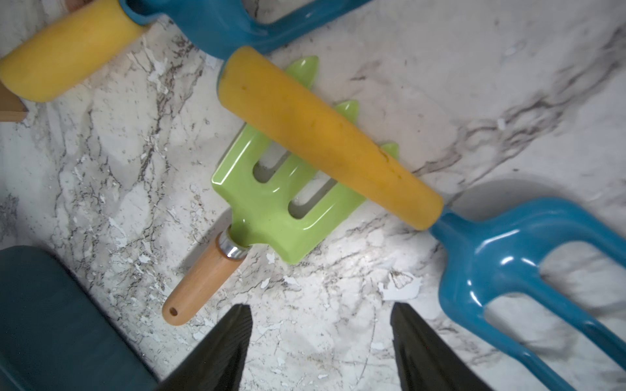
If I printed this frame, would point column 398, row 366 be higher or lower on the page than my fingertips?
lower
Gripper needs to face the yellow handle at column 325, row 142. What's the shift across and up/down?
0 cm right, 7 cm up
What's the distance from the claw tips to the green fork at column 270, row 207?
6 cm
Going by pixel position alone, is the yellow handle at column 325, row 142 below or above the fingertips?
above
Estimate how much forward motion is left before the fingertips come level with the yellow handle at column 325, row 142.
2 cm
